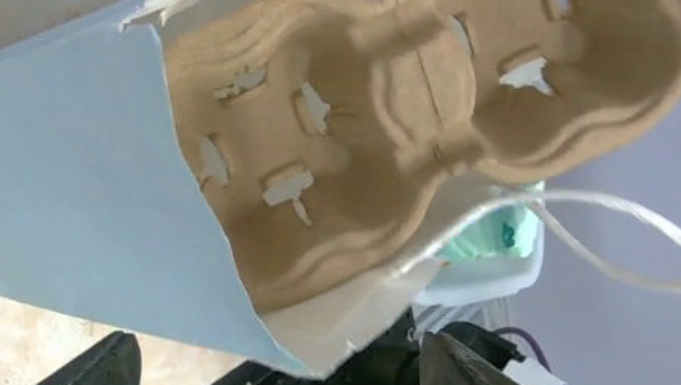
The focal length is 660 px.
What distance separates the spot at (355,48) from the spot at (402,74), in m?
0.018 meters
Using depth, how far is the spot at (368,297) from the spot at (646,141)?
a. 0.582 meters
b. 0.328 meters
a. 0.582 meters
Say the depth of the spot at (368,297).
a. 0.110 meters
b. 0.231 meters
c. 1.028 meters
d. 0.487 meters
b. 0.231 meters
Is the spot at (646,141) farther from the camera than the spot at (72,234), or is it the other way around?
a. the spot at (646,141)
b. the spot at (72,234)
a. the spot at (646,141)
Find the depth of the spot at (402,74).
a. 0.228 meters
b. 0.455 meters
a. 0.228 meters
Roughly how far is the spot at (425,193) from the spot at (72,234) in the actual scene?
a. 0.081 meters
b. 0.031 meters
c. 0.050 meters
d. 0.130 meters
d. 0.130 meters
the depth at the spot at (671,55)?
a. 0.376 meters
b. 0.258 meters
b. 0.258 meters
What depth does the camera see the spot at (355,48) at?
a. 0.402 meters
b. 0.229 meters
b. 0.229 meters
